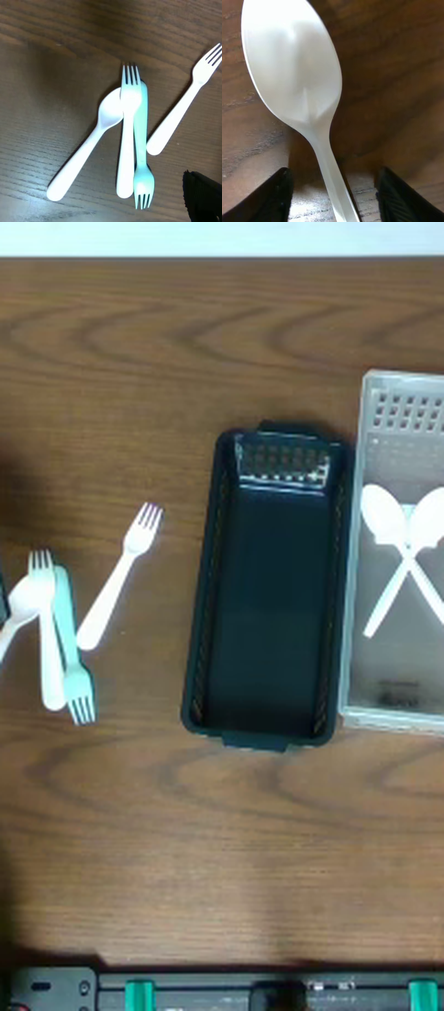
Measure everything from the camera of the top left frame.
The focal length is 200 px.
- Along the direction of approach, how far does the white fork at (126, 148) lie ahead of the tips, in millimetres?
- 129 mm along the approach axis.
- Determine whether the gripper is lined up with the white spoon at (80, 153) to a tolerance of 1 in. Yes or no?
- no
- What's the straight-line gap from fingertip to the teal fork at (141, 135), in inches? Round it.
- About 7 in.
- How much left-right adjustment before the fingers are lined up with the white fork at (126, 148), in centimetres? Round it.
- Looks like 5 cm right.
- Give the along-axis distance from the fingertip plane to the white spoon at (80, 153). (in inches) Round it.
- That'd be 5 in.
